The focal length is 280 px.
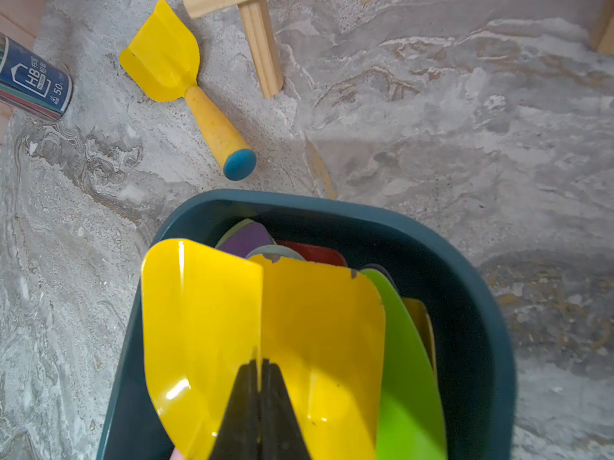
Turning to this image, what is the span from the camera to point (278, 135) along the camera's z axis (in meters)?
0.211

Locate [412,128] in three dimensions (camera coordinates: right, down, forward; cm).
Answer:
(6.2, -5.8, 18.3)

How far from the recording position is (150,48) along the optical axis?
252mm

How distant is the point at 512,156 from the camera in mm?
166

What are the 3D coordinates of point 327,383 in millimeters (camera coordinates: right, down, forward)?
(8, 62, 128)

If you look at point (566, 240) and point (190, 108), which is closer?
point (566, 240)

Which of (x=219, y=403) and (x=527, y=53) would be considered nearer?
(x=219, y=403)

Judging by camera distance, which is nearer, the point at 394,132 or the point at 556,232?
the point at 556,232

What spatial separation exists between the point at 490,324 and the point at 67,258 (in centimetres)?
36.0

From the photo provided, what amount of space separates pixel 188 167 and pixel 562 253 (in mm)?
245

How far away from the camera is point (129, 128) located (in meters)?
0.268

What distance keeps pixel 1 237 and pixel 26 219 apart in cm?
6.3

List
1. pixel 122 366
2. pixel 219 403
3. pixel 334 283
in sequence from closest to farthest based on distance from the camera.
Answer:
pixel 219 403 < pixel 334 283 < pixel 122 366

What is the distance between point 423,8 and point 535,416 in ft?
0.714

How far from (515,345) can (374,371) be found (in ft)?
0.265

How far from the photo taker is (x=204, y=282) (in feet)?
0.321

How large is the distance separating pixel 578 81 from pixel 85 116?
0.426 m

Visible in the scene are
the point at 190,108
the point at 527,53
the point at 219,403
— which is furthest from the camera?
the point at 190,108

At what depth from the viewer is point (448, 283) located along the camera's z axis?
0.397ft

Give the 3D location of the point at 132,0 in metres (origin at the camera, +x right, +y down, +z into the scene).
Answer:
(-0.210, -0.260, 0.301)

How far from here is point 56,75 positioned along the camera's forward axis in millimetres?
297

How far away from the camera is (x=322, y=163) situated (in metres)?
0.198

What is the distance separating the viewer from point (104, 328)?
9.46 inches
